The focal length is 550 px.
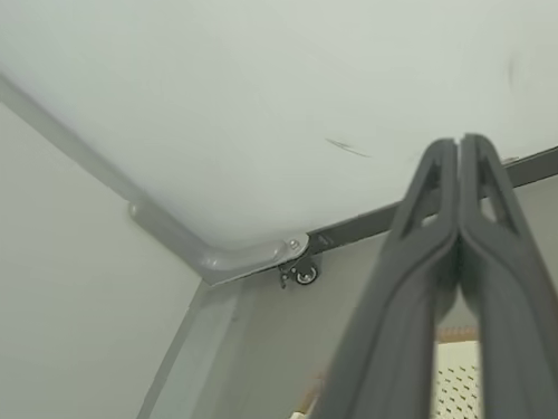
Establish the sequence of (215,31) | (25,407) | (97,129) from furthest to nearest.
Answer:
(97,129) → (25,407) → (215,31)

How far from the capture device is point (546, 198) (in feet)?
2.202

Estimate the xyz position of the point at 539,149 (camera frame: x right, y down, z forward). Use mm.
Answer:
(333, -74, 666)

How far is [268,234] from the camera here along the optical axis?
0.950 metres

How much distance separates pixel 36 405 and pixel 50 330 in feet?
0.283

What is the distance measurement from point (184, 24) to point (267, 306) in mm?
469

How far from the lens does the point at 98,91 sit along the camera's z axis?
808 millimetres

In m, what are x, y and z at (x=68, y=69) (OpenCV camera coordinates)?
(-0.267, -0.184, 0.795)

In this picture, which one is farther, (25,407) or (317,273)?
(317,273)

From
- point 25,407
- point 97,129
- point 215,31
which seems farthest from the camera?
point 97,129

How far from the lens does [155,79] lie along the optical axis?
764 mm

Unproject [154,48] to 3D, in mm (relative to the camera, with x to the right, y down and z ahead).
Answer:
(-150, -199, 726)

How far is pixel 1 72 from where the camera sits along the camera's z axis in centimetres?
83.0

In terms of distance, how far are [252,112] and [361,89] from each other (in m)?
0.155

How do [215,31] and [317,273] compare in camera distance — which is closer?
[215,31]

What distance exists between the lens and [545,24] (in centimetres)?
53.5

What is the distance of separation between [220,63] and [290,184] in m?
0.218

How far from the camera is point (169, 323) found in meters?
0.922

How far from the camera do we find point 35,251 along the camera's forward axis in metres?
0.814

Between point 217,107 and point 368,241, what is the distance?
0.306 meters

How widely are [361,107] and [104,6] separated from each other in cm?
32.4

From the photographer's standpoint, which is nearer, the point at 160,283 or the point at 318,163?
the point at 318,163

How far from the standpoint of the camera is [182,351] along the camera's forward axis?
92.2 cm
